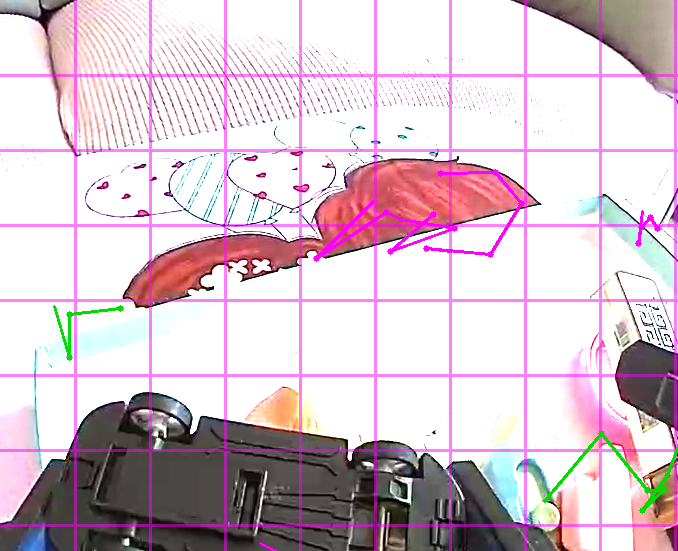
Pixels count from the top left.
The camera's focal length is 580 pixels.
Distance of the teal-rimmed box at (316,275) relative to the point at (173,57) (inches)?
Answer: 13.8 inches
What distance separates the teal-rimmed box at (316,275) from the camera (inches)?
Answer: 9.1 inches
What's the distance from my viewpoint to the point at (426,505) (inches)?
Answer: 3.8 inches
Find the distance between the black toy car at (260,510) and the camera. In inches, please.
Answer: 3.5 inches
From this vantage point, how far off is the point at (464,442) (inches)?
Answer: 8.2 inches
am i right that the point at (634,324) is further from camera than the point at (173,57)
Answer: no
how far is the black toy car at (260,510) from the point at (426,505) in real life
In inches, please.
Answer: 1.2 inches
